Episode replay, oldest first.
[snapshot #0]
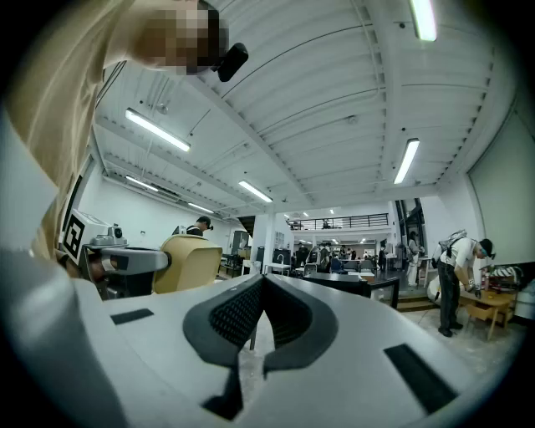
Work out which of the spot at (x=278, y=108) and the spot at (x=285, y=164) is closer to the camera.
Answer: The spot at (x=278, y=108).
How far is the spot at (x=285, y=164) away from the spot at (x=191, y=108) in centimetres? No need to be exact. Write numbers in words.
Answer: Two hundred two centimetres.
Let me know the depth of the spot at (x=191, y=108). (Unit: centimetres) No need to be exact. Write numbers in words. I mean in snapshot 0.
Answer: One hundred forty-two centimetres.
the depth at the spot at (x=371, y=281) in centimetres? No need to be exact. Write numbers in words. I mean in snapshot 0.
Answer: Two hundred twenty-nine centimetres.
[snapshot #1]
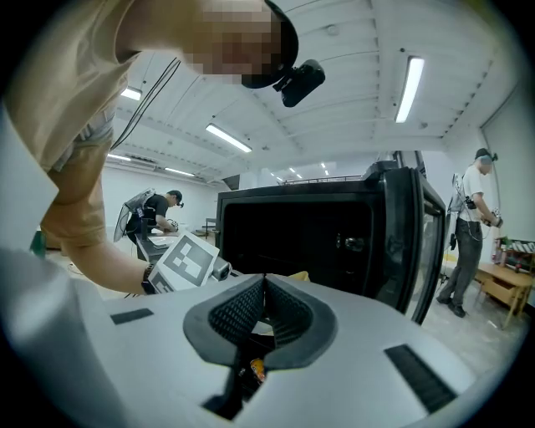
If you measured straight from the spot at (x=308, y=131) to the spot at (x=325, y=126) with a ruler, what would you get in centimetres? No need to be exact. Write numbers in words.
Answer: Forty-seven centimetres.
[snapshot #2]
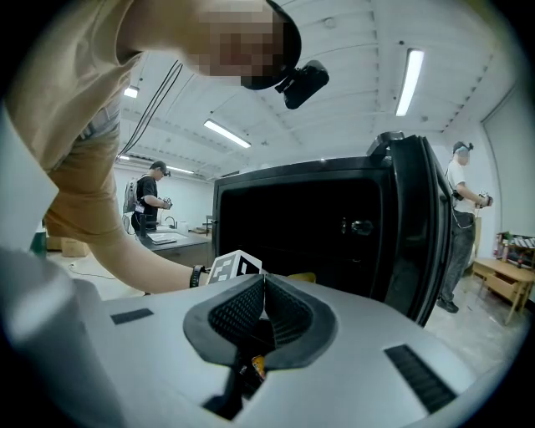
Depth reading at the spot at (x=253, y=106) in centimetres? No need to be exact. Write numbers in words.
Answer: Two hundred twenty-five centimetres.
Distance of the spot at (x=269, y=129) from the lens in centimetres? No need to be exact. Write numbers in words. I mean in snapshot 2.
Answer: Three hundred nineteen centimetres.
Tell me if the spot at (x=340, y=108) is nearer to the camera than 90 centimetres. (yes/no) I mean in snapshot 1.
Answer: No.
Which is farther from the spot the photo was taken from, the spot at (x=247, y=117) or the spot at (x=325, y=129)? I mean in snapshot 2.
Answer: The spot at (x=325, y=129).
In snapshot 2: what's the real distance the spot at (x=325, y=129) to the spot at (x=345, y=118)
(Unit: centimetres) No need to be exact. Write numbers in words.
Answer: Sixty-nine centimetres.
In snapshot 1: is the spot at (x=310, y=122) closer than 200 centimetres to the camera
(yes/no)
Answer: No.
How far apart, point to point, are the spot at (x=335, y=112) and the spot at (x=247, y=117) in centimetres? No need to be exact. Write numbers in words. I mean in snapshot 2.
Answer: Two hundred eight centimetres.
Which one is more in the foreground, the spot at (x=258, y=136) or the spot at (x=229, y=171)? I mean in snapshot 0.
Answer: The spot at (x=258, y=136).
